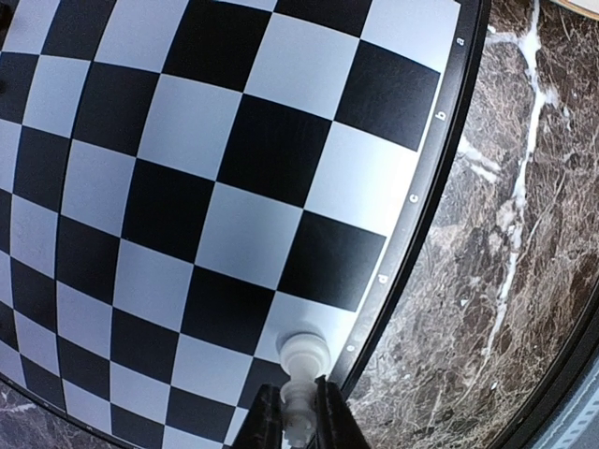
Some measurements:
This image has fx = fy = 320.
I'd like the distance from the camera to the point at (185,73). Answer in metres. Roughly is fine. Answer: approx. 0.10 metres
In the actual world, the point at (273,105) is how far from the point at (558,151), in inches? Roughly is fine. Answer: approx. 5 inches
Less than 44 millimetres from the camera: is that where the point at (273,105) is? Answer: nope
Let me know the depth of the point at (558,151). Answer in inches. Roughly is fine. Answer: approx. 5 inches
